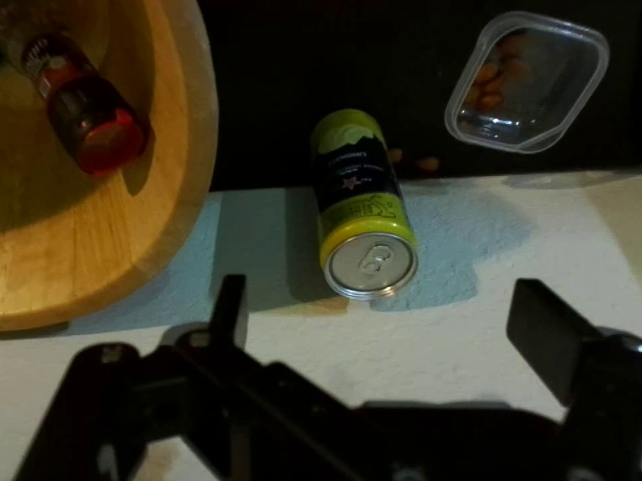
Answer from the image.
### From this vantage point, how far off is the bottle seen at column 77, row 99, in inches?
9.5 in

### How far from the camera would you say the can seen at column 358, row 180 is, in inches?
11.8 in

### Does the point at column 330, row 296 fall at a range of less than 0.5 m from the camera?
Yes

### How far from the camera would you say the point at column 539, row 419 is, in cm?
9.5 cm

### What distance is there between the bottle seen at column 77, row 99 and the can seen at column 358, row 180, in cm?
16.1 cm

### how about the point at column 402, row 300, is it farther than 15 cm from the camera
Yes

